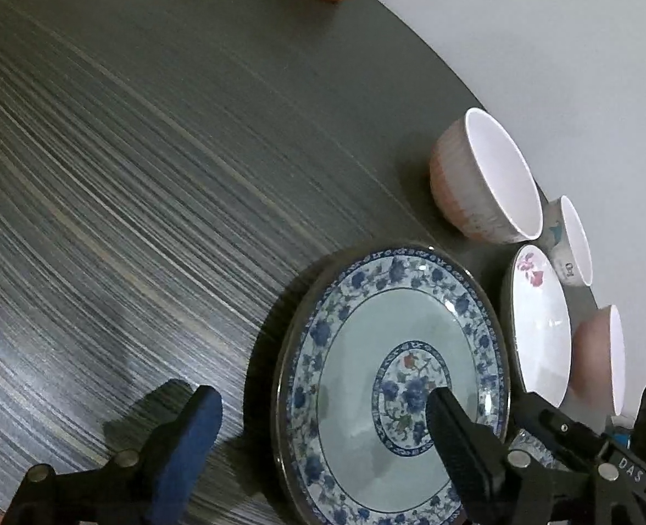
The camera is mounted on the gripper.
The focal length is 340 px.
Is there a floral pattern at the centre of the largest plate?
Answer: Yes, there is a floral design at its centre.
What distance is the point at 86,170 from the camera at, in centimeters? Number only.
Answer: 14.2
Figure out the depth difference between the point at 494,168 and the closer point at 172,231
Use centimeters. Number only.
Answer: 13.4
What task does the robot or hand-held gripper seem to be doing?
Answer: Handling dishes on a table
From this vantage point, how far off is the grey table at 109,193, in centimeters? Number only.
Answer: 14.6
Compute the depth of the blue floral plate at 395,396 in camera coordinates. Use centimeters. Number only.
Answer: 19.8
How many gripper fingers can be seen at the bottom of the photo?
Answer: Two
